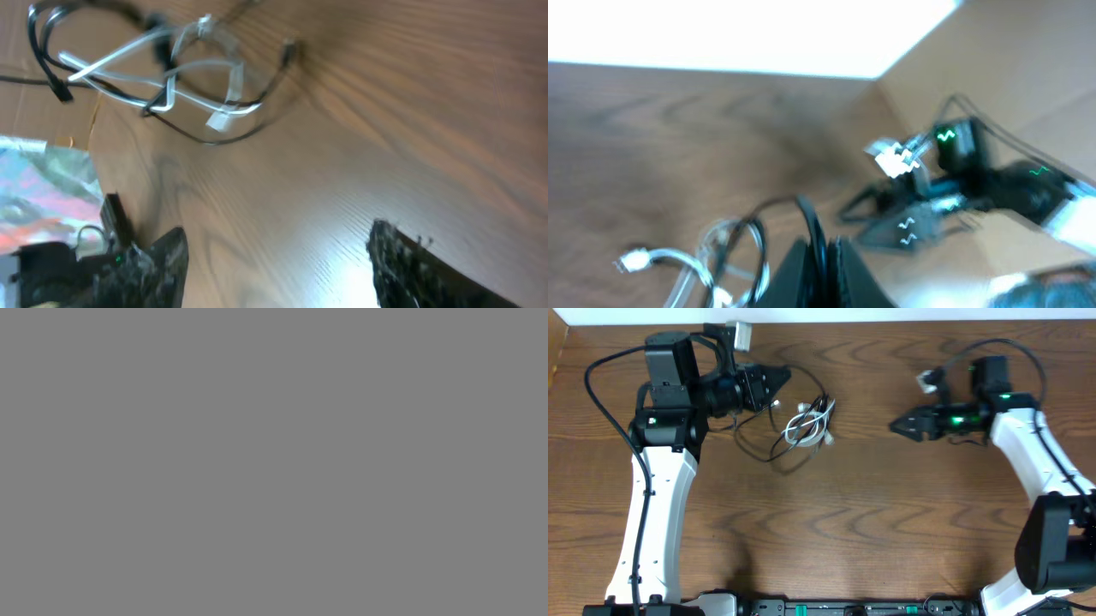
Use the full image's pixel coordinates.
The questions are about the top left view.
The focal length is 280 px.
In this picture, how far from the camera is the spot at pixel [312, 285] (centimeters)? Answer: approximately 25.5cm
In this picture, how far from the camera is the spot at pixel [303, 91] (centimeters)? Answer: approximately 29.4cm
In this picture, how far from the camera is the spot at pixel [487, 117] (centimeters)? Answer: approximately 18.3cm
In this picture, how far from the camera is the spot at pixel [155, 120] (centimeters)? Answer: approximately 54.4cm
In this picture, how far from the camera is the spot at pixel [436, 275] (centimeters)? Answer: approximately 6.4cm
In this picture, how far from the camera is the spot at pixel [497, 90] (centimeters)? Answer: approximately 18.1cm
